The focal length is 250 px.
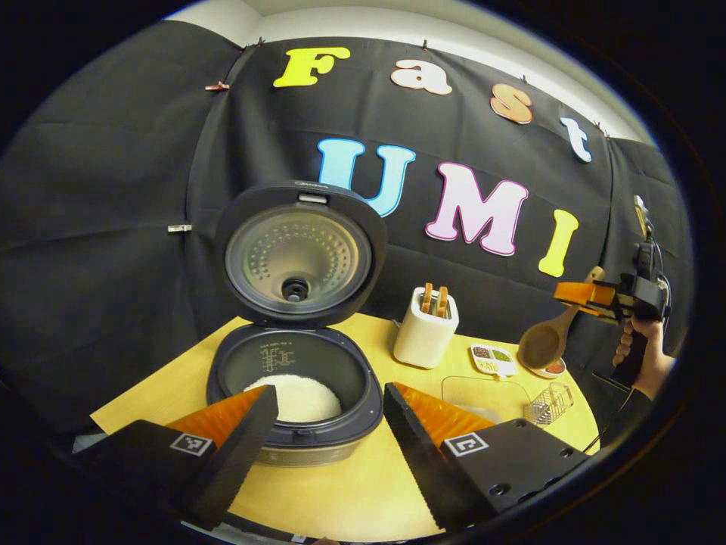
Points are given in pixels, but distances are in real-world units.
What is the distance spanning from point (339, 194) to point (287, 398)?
1.161 feet

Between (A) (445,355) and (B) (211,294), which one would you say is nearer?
(A) (445,355)

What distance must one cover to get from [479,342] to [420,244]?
1.412ft

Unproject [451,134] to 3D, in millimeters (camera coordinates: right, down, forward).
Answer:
(329, -547, 682)

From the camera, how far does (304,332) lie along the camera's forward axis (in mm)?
373

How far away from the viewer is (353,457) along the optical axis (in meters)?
0.274

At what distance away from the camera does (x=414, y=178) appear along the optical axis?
0.744 meters

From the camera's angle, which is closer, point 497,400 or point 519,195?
point 497,400

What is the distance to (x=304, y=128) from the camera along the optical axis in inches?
28.52

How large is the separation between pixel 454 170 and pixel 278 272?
70.4 centimetres

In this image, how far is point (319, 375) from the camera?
0.385 metres

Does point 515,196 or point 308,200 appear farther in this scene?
point 515,196

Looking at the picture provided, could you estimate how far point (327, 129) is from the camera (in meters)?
0.721

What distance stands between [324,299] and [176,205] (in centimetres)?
78.4

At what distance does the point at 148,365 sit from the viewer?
593 millimetres

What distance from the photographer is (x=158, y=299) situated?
0.661 metres

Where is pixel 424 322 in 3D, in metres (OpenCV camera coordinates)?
(0.142, 0.128, 0.527)
